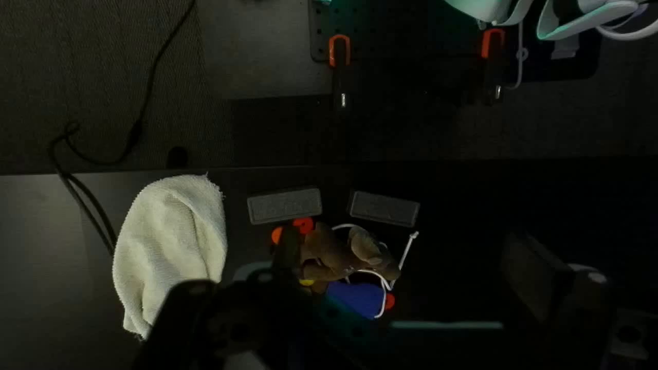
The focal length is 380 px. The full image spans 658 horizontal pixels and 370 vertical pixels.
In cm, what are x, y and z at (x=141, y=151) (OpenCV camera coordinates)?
(-68.8, -13.0, 137.0)

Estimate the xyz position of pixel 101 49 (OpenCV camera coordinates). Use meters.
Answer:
(-0.774, -0.465, 1.275)

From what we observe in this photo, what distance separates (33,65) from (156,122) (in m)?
0.415

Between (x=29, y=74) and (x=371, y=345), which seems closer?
(x=371, y=345)

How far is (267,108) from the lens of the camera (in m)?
1.377

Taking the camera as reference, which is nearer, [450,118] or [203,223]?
[203,223]

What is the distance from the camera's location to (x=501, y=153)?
4.871 feet

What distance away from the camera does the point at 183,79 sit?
4.360 feet

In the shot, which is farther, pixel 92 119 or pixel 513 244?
pixel 92 119

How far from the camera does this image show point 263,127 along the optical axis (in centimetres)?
139.6

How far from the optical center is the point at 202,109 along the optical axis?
4.458 feet

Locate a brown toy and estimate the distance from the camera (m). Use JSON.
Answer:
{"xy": [329, 252], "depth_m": 0.622}

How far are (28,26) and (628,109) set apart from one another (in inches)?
85.67

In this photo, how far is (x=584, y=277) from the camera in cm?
11.7

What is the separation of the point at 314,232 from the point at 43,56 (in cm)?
123.3

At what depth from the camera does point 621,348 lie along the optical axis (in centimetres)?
11.2

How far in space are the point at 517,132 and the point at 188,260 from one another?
4.302 ft

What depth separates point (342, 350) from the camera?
7.9cm
